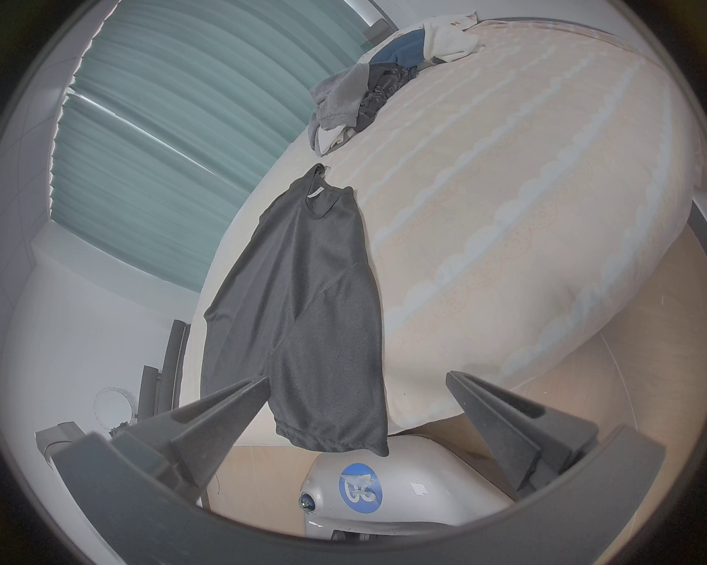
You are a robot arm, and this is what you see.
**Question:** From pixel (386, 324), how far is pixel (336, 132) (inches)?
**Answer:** Straight line: 15.7 in.

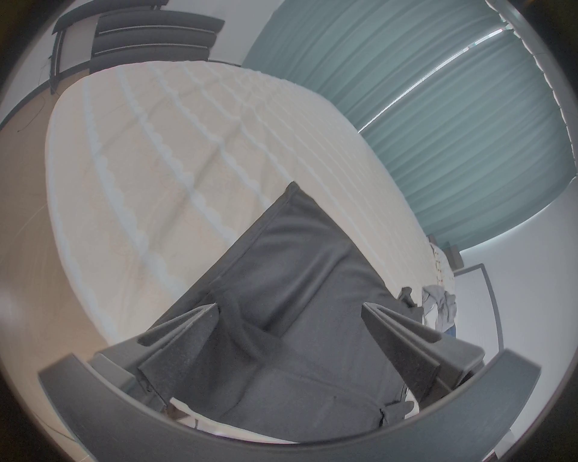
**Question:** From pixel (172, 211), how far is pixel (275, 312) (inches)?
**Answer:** Straight line: 6.0 in.

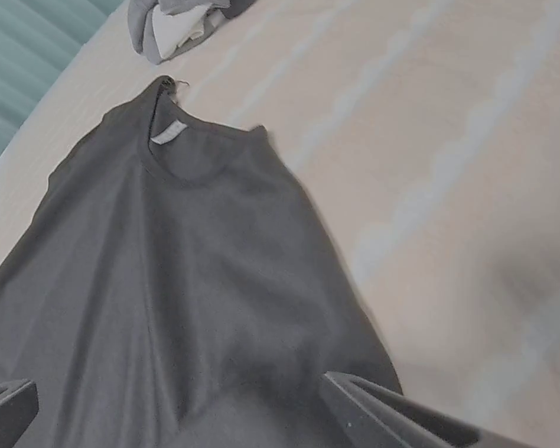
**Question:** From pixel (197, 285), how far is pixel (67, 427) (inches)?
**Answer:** Straight line: 6.0 in.

